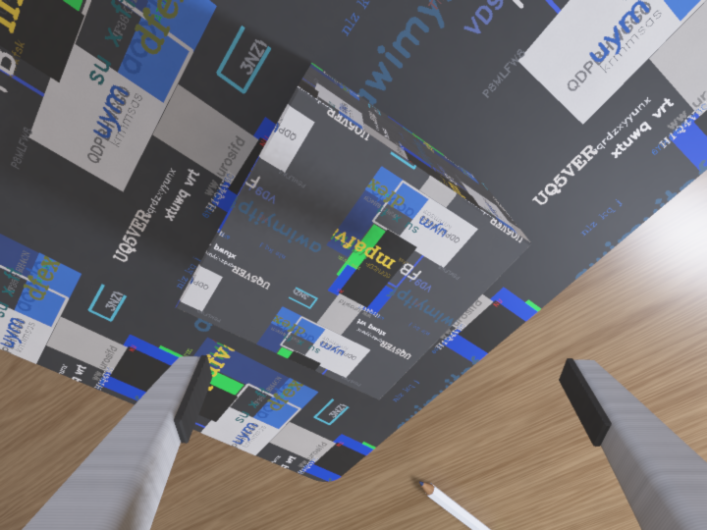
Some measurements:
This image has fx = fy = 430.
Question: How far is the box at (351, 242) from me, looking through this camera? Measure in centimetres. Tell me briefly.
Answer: The depth of the box at (351, 242) is 14.6 cm.

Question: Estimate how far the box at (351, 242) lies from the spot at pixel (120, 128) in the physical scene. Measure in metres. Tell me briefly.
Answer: The Euclidean distance from the spot at pixel (120, 128) to the box at (351, 242) measures 0.121 m.

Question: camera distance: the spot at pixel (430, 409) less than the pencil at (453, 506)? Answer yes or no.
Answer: Yes

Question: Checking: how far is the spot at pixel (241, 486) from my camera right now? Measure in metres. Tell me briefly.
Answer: Measured from the camera, the spot at pixel (241, 486) is 0.323 m away.

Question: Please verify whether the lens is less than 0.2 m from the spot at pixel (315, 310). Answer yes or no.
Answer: Yes

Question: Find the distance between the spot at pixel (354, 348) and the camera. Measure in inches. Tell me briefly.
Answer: From where the picture was taken, the spot at pixel (354, 348) is about 6.7 in away.

